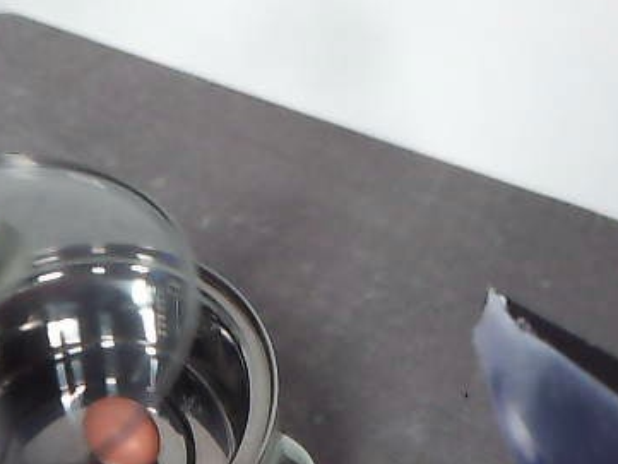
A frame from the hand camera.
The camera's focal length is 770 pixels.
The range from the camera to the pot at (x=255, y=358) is 491 millimeters.
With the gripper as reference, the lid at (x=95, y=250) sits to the left.
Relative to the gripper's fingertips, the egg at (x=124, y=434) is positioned 76 millimeters left, 288 millimeters down and 305 millimeters forward.
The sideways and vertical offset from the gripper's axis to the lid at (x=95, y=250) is 100 millimeters left and 184 millimeters down.
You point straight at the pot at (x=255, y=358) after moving 12 millimeters right and 222 millimeters down.
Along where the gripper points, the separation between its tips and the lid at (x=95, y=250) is 371 millimeters.
